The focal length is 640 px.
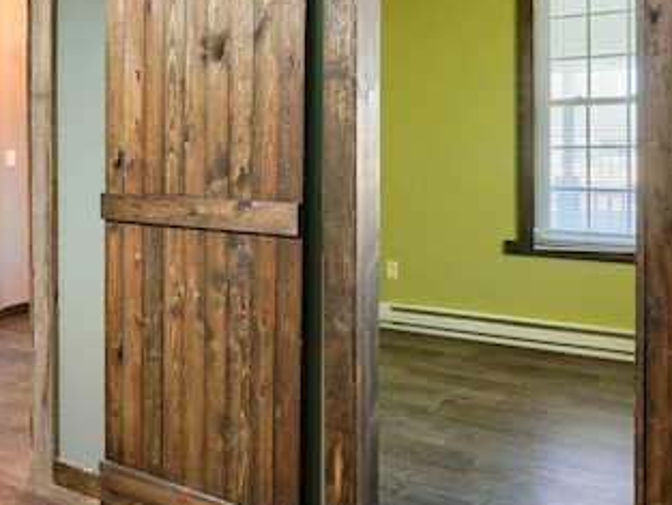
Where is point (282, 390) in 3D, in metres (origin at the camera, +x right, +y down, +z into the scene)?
(-0.15, 0.39, 1.94)

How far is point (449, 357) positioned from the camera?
403 cm

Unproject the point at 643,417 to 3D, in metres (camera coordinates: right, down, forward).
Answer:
(0.71, 0.38, 1.49)

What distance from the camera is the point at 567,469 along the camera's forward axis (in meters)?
2.60

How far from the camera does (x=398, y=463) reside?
2.70 metres

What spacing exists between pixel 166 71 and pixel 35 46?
657 millimetres

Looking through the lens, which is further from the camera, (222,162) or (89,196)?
(89,196)

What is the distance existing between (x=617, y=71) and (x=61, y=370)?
3.46 metres

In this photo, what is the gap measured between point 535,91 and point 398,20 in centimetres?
117

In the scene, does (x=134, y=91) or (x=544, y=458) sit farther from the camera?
(x=544, y=458)

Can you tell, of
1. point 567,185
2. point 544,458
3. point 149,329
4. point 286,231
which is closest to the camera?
point 286,231

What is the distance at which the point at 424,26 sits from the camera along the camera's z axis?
4377mm

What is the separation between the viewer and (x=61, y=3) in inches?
90.1

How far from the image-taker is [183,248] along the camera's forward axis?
2082 mm

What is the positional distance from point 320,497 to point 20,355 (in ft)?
9.77

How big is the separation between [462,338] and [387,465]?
186 centimetres

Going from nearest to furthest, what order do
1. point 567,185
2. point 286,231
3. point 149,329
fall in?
point 286,231 → point 149,329 → point 567,185

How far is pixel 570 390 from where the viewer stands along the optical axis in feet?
11.2

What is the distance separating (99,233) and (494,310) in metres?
2.81

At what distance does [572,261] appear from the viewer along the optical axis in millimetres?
3998

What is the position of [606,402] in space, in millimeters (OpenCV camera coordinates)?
(1368, 740, 3233)

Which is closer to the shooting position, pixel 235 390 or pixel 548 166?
pixel 235 390

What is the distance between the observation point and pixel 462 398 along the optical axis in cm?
335
